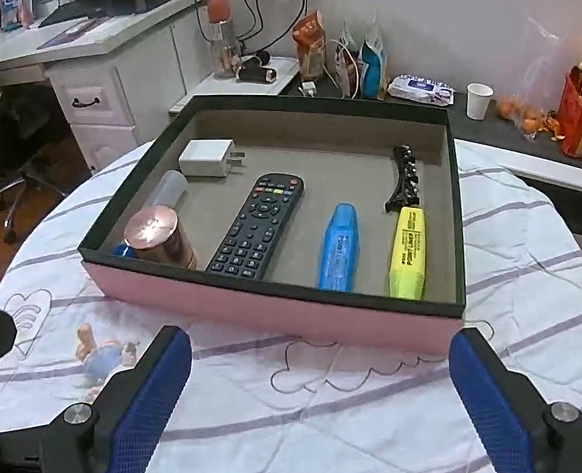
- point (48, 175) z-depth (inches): 63
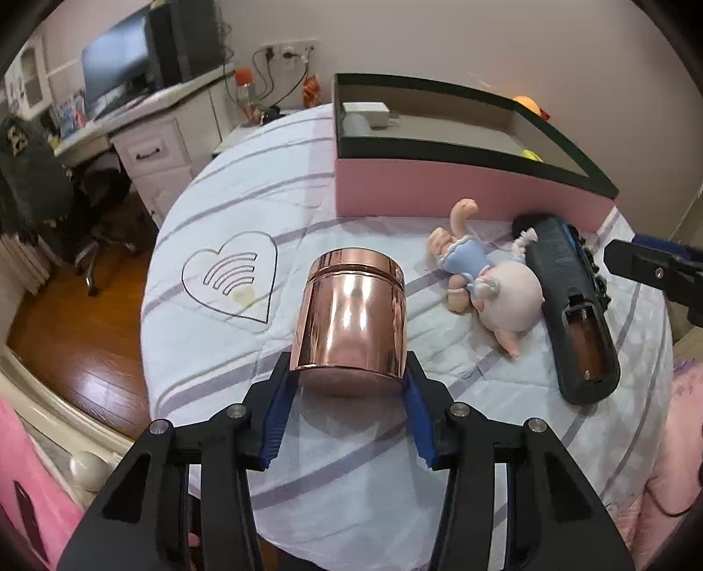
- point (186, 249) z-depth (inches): 6
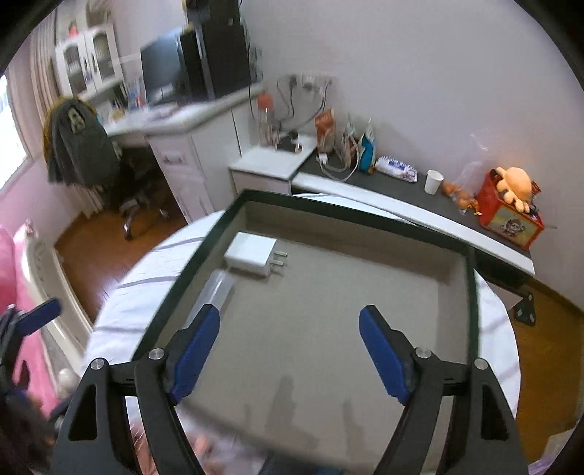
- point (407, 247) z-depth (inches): 9
